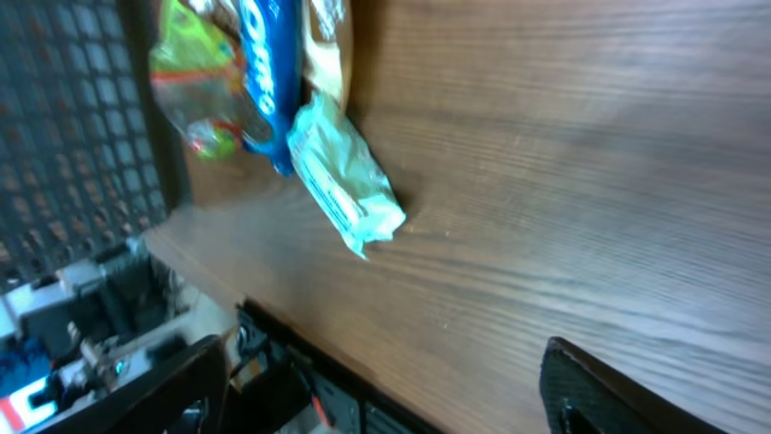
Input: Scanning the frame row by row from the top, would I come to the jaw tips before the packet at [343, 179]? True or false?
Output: false
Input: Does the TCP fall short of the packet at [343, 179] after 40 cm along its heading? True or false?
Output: false
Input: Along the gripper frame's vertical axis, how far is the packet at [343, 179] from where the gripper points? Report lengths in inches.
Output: down by 1.0
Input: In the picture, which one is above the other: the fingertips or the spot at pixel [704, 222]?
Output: the spot at pixel [704, 222]
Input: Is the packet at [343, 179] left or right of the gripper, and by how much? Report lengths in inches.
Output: left by 1.2
